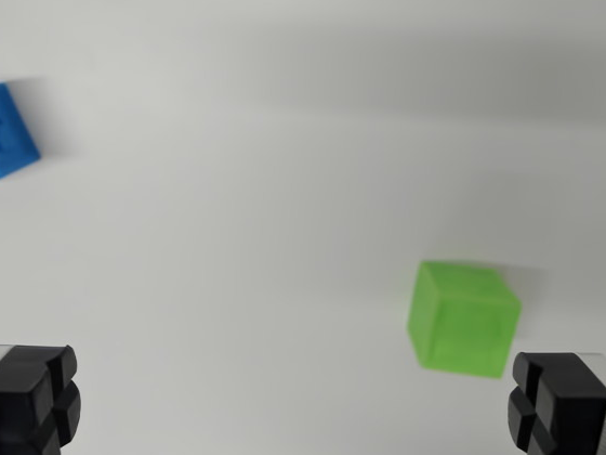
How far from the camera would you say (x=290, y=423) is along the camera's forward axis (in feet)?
1.421

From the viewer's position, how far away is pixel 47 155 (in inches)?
14.57

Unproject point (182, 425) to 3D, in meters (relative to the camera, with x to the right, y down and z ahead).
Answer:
(-0.095, 0.155, 0.435)

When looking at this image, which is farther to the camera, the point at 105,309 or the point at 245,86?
the point at 105,309

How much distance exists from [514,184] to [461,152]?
4.4cm

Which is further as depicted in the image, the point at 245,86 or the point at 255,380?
the point at 255,380

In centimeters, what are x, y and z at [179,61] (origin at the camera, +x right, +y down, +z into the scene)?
(-7.9, -10.6, 34.9)

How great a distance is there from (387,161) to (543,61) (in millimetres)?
114

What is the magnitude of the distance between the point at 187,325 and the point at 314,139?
0.547 feet

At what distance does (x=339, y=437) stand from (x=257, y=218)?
190mm

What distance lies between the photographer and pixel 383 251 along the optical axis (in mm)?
388

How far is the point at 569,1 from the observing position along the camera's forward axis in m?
0.333

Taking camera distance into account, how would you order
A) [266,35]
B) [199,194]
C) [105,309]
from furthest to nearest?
[105,309], [199,194], [266,35]

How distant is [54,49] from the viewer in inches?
13.74

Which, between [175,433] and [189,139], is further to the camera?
[175,433]

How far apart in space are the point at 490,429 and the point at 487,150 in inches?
8.72

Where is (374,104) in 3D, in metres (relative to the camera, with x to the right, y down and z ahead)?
(0.047, -0.080, 0.356)

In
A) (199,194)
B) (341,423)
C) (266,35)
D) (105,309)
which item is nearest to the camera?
(266,35)

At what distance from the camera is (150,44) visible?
0.347m

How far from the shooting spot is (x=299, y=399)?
42.6cm

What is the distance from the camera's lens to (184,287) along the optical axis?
399mm

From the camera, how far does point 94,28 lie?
1.130 feet

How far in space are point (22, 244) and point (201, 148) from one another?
147 mm
